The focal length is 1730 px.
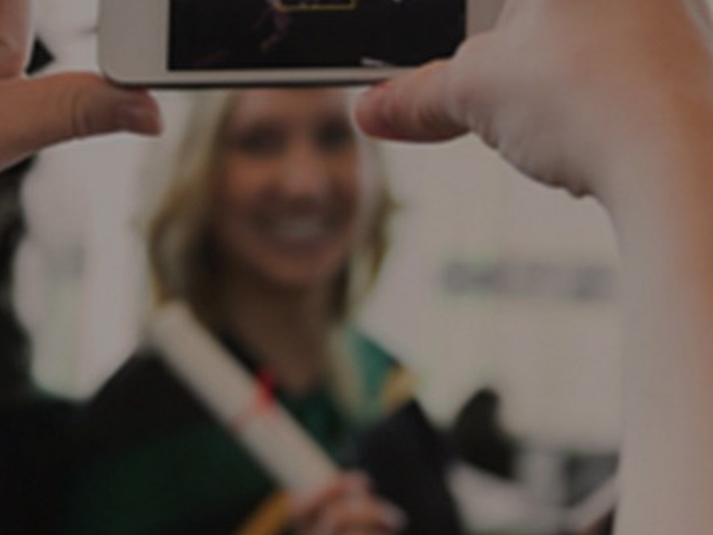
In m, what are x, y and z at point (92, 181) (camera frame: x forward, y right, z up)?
(4.78, -0.71, 0.23)

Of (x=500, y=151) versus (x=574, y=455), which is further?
(x=574, y=455)

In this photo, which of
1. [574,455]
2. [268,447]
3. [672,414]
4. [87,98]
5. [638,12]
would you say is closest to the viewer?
[672,414]

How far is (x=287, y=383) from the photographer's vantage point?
9.29ft

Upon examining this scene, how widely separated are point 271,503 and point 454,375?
2961mm

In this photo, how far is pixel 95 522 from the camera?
2716mm

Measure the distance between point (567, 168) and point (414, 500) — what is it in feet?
7.62

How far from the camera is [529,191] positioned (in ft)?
19.0

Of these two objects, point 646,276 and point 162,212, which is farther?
point 162,212

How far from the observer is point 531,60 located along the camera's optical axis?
52 centimetres

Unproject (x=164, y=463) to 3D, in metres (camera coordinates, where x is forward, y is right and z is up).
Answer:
(2.79, -0.30, -0.31)

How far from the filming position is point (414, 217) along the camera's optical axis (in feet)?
18.3

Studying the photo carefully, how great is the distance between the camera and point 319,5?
0.83m

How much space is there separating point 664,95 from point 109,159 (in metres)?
4.38

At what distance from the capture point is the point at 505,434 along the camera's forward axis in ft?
10.8

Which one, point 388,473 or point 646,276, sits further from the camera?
point 388,473

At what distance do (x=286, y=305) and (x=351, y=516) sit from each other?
19.4 inches

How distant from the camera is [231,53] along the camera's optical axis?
85 cm

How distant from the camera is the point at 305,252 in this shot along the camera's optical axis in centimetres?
277

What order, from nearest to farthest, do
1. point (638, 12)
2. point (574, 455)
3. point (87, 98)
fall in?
point (638, 12) < point (87, 98) < point (574, 455)

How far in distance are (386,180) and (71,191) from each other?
2.08m

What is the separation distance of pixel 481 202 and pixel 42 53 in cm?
315

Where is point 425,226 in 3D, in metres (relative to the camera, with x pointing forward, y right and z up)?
(5.64, 0.22, 0.13)
